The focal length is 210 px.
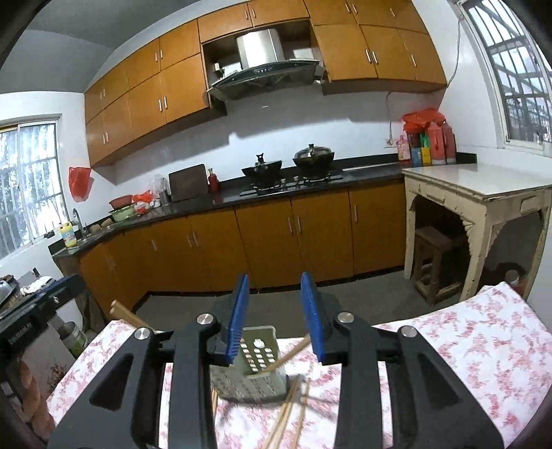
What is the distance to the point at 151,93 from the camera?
1.36 meters

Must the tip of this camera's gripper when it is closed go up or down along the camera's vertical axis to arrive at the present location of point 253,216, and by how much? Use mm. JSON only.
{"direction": "up", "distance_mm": 88}

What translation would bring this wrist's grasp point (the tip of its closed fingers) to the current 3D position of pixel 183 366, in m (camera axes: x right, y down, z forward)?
(-0.032, 0.012, -0.074)

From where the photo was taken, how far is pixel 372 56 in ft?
3.62

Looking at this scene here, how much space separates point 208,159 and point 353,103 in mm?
1425

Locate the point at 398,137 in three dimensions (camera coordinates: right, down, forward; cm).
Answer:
(113.5, -80.4, 161.1)

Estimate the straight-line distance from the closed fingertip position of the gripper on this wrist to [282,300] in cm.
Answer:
145.5

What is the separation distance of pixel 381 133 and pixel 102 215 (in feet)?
9.90

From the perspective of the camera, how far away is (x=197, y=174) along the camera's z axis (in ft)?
6.19

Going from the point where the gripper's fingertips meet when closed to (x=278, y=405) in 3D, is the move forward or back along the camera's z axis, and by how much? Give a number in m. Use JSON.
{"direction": "forward", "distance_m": 0.130}

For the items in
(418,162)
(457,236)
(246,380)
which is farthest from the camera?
(418,162)

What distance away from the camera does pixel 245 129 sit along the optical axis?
5.763 ft

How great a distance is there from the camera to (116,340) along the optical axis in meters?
0.42

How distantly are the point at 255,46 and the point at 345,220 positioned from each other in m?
1.50

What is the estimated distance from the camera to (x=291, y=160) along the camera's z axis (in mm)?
1798

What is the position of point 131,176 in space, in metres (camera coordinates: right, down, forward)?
(-1.674, -0.554, 2.013)

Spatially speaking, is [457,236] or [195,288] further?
[195,288]

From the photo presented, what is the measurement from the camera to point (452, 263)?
1063 millimetres

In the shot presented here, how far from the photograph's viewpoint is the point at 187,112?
1402 mm

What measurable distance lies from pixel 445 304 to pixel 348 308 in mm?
664

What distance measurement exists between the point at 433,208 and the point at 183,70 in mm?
2175

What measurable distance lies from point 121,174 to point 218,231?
1.69 metres

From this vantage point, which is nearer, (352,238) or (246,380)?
(246,380)

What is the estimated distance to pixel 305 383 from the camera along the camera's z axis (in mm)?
296

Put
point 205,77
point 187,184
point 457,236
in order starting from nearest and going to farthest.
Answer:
point 457,236 → point 205,77 → point 187,184

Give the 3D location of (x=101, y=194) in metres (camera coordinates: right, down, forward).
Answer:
(-2.019, -0.349, 1.834)

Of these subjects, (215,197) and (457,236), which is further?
(215,197)
